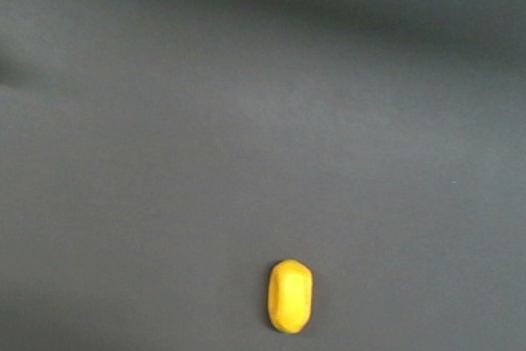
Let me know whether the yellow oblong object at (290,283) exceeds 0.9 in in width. yep
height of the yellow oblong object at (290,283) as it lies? ~1.8 in
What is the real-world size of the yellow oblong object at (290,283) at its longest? ~3.1 in
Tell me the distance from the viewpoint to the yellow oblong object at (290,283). ~21.8 in
